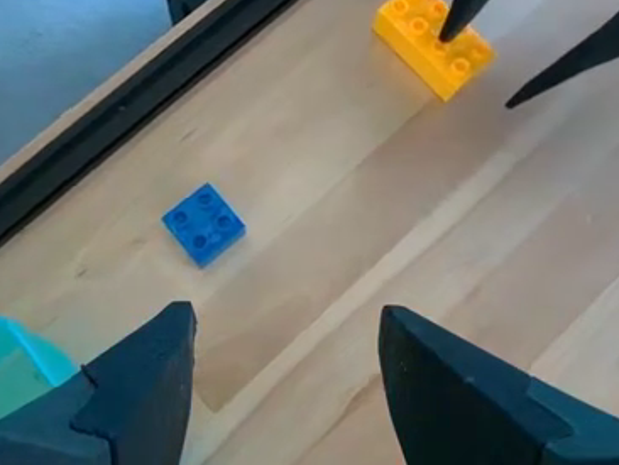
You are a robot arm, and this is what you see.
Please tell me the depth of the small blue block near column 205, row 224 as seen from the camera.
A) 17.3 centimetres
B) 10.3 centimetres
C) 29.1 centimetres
C)
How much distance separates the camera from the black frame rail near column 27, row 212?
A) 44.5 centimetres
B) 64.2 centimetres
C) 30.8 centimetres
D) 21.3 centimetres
C)
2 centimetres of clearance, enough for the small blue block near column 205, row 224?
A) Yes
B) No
B)
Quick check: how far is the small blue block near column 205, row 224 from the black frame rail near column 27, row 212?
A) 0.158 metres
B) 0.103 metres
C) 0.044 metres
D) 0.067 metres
B)
